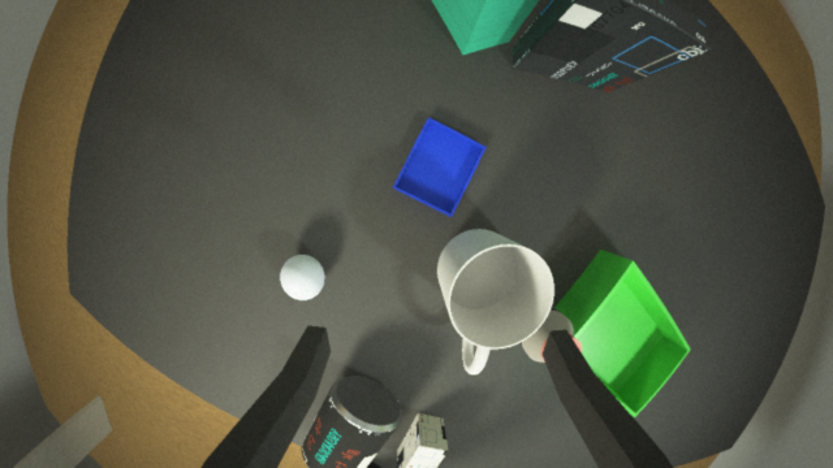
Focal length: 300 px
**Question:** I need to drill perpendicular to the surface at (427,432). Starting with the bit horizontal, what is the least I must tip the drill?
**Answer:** 0 deg.

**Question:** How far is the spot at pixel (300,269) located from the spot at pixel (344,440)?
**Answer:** 15.8 cm.

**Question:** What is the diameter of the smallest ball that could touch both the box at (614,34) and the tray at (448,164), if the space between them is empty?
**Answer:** 8.7 cm.

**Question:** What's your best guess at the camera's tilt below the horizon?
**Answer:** 81 deg.

